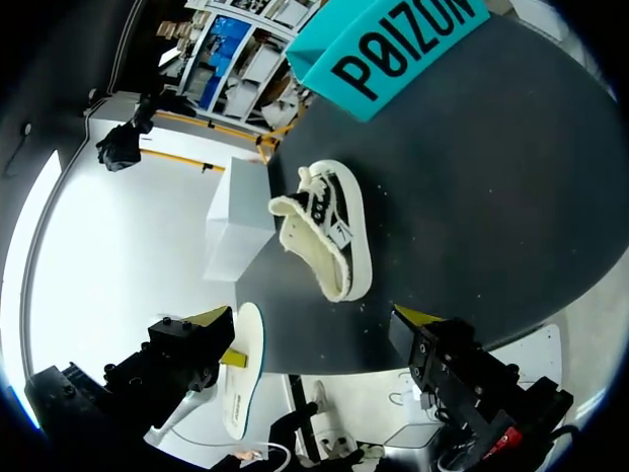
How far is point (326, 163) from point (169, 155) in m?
1.54

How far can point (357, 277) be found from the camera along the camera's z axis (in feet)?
0.98

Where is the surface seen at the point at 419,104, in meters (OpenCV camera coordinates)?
(0.172, -0.213, 0.270)

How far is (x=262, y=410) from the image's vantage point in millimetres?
1247

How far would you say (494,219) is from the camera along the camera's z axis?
0.582 feet

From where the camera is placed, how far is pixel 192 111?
1634 mm

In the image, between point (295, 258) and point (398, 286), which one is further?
point (295, 258)

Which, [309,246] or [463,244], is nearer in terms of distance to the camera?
[463,244]

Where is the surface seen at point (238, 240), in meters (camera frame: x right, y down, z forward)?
(-0.218, 0.013, 0.588)

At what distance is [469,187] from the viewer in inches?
8.13

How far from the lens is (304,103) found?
1670mm

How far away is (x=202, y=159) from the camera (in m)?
2.11

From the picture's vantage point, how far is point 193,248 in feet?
5.16

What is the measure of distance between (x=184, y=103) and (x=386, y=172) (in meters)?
2.25

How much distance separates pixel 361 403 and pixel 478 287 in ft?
4.34

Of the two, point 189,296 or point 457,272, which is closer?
point 457,272

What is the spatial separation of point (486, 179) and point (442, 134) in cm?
9.6

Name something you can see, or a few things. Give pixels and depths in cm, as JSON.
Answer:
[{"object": "shoe", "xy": [327, 223], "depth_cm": 30.7}, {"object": "insole", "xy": [241, 375], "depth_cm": 25.8}]
